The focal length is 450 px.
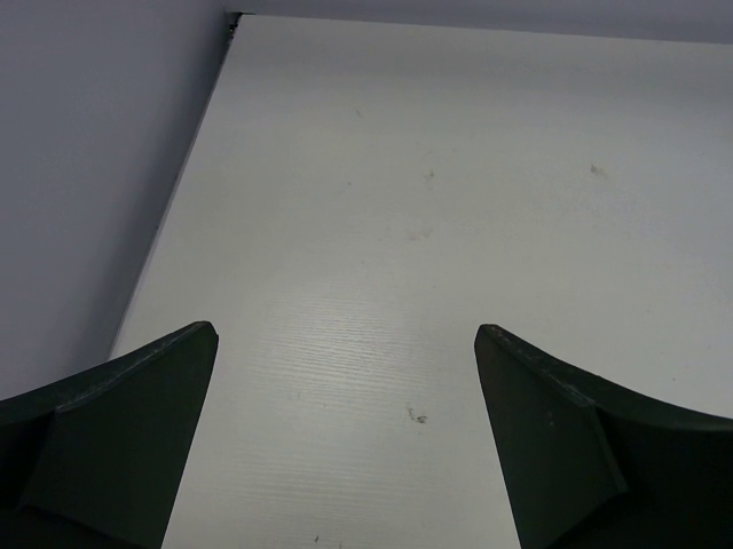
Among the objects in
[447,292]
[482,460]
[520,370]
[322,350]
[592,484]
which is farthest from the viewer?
[447,292]

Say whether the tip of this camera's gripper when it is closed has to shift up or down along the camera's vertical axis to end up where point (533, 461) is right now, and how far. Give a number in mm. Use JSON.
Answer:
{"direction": "down", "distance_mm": 24}

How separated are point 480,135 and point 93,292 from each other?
458 mm

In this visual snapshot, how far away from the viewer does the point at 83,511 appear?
0.080 m

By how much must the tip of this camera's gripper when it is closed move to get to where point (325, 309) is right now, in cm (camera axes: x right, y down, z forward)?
(-2.9, 0.9, 28.1)

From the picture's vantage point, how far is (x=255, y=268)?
0.453m

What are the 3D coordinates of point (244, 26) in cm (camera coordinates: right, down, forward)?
(-17.0, -36.9, 64.1)

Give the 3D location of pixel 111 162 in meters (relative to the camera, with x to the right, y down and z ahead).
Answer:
(-0.256, -0.122, 0.454)

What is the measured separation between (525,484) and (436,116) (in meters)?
0.514

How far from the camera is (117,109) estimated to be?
45.4 cm

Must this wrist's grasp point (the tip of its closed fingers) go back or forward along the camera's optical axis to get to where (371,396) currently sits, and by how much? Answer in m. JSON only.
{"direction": "forward", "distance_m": 0.242}

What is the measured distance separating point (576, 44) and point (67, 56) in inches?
24.18

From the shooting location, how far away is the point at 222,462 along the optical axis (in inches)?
14.46

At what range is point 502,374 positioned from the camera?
0.408ft

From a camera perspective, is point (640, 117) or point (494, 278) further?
point (640, 117)

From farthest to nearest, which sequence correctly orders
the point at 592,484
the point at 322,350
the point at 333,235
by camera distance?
the point at 333,235 > the point at 322,350 > the point at 592,484

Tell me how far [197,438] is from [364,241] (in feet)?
0.793

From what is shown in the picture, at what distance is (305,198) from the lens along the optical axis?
1.618 feet

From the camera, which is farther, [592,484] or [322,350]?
[322,350]

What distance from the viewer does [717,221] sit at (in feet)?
1.553

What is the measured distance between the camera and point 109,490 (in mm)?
88

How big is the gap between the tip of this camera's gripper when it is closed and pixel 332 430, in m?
0.254

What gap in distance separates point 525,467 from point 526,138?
50.1 cm

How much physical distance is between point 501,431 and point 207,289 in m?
0.372

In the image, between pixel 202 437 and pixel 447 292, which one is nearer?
pixel 202 437

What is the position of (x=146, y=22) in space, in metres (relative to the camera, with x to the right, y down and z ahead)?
(-0.239, -0.287, 0.489)

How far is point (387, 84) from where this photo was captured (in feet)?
1.898
